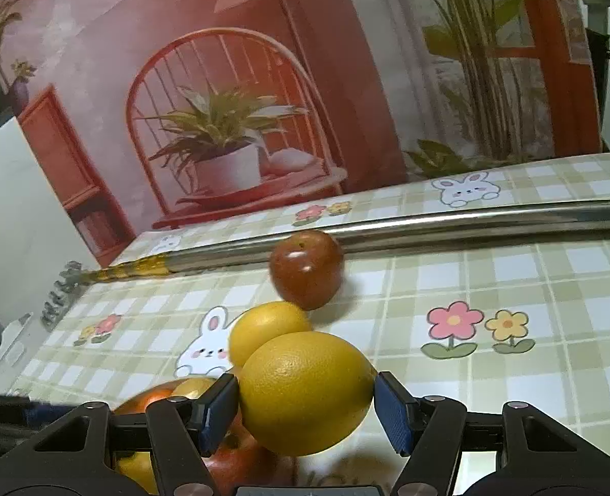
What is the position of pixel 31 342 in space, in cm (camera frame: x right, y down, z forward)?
(-93.7, 29.0, 103.5)

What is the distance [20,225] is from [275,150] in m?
1.146

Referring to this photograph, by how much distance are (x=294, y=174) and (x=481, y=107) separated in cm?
36.8

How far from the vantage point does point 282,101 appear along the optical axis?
2.136 feet

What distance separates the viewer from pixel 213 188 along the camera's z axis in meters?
0.779

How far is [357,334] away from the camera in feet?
0.927

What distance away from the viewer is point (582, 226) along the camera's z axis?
263 mm

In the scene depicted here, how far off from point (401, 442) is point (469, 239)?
0.273 meters

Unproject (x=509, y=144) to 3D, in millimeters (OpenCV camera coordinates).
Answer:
(354, -190, 586)

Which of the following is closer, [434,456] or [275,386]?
[434,456]

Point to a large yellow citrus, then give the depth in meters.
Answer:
[306,392], 0.118 meters

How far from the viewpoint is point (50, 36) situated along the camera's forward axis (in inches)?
24.47

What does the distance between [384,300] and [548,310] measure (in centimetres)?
13.2

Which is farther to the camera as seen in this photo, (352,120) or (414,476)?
(352,120)

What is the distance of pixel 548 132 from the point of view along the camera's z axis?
0.546 meters

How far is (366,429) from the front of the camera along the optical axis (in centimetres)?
20.8

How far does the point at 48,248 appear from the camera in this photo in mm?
1235

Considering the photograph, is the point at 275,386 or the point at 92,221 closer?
the point at 275,386
